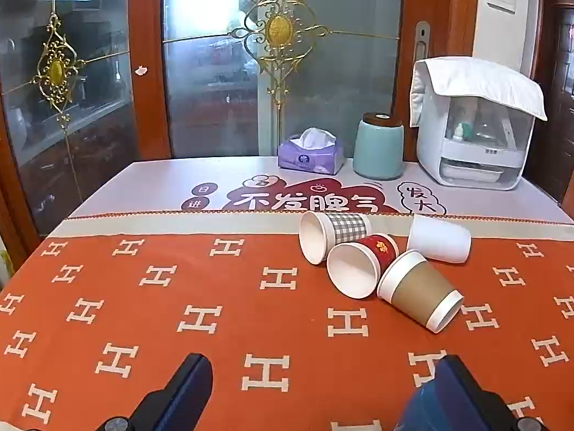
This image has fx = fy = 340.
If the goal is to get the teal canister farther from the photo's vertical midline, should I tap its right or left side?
left
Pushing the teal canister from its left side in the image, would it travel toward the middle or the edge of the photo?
the edge
